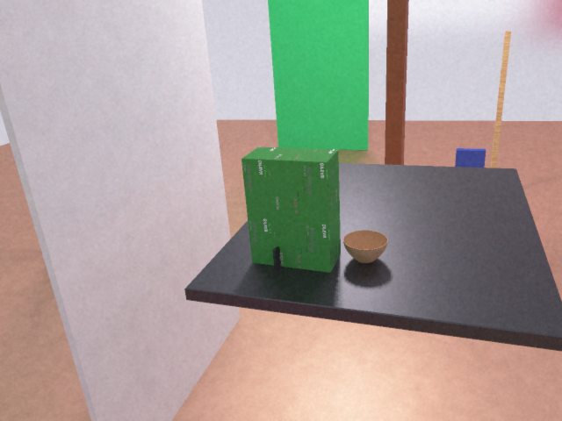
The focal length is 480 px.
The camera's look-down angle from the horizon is 23 deg.
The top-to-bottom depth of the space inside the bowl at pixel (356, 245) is 3.8 cm.
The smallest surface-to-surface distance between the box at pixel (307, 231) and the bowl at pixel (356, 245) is 1.0 cm.
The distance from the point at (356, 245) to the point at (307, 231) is 14.9 cm.
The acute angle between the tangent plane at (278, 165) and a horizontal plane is 89 deg.
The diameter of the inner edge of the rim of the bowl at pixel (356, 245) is 9.1 cm.
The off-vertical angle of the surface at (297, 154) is 90 deg.
